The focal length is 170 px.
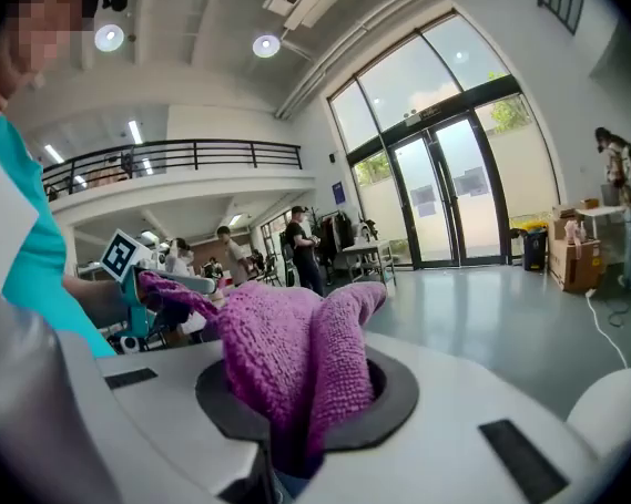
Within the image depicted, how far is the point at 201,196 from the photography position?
2.549 metres

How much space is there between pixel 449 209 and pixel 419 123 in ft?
5.211

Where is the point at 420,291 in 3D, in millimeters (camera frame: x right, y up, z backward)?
(1509, -588, -2157)

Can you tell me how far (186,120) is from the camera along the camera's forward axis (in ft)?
7.975

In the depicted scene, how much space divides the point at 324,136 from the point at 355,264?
303.7cm

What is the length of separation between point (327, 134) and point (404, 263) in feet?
10.978

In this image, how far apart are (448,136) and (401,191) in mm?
1267

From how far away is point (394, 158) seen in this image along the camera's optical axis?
2.765 m

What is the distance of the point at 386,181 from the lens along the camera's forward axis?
3044mm

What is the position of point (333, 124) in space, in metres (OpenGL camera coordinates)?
(0.432, 3.010, -3.314)

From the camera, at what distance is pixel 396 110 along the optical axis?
2375 millimetres

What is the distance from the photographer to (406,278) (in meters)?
2.788

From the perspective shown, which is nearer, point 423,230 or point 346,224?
point 423,230

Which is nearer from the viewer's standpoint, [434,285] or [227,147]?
[434,285]

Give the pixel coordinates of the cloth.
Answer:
(304,372)

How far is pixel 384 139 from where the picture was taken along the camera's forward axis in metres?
2.730

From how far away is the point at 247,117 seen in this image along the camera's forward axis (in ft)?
10.848

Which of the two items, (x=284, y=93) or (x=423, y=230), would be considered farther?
(x=284, y=93)
